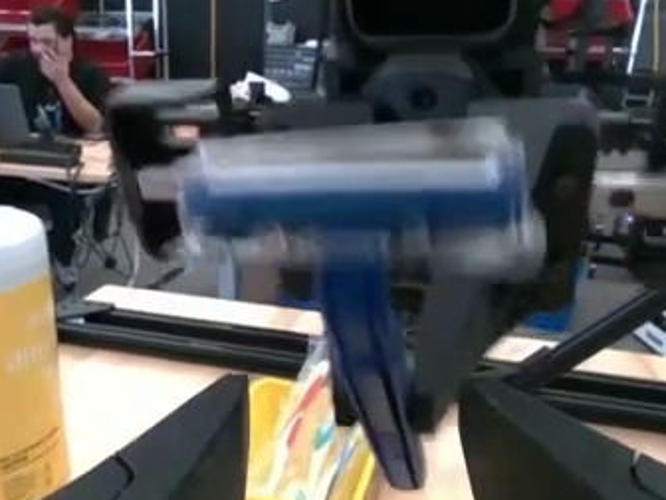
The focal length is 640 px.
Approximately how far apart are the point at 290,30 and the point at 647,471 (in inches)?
196.54

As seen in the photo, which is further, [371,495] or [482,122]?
[371,495]

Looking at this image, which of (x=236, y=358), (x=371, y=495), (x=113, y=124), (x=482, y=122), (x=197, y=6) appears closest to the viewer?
(x=482, y=122)

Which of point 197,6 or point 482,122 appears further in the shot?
point 197,6

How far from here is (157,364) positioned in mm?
668

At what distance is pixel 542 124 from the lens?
14.9 cm

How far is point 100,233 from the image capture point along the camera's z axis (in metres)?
3.208

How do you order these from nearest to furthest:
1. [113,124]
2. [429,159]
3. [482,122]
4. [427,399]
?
[429,159], [427,399], [482,122], [113,124]

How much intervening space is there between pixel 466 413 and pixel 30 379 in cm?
34.1

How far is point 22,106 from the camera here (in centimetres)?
229.7

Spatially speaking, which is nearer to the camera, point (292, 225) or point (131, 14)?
point (292, 225)

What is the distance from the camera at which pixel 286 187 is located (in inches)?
3.31

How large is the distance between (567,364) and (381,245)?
0.564m

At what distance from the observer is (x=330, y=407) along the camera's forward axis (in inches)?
19.36

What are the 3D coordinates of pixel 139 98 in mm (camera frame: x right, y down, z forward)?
(-56, -43, 186)

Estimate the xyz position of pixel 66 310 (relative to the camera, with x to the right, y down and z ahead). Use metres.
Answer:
(-0.313, 0.071, 0.734)

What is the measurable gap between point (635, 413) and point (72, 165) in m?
1.902

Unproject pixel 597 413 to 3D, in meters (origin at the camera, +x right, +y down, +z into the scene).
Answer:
(0.247, 0.154, 0.602)

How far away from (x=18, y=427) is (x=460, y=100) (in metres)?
0.333

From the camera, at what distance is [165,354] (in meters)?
0.682

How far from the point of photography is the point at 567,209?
15.9 cm

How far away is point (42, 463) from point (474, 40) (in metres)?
0.362

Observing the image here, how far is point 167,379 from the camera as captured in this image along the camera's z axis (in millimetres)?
636
